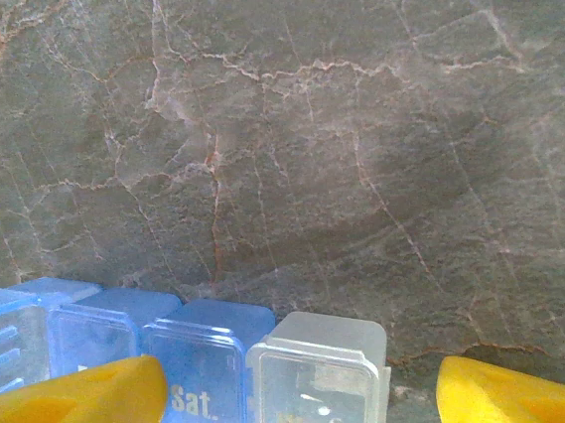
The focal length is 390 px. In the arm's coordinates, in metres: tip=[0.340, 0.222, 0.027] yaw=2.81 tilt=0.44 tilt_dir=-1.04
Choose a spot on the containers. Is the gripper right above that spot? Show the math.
Containers: at (201, 381)
Where the gripper would land: (300, 375)
Gap right in the picture ≈ -0.019 m
Gap up in the picture ≈ 0.001 m
Picture right, in the arm's axes = (cos(yaw), sin(yaw)) = (cos(2.81), sin(2.81)) = (-0.946, 0.326)
Picture up, in the arm's axes = (-sin(yaw), cos(yaw)) = (-0.326, -0.946)
Move = gap right × picture right + gap up × picture up = -0.019 × (-0.946, 0.326) + 0.001 × (-0.326, -0.946) = (0.018, -0.007) m
Goal = tip + move = (0.340, 0.222) + (0.018, -0.007) = (0.358, 0.215) m
Length of the move = √(0.018² + (-0.007)²) = 0.019 m
Lined up (within 0.02 m)? 0.019 < 0.02, so yes
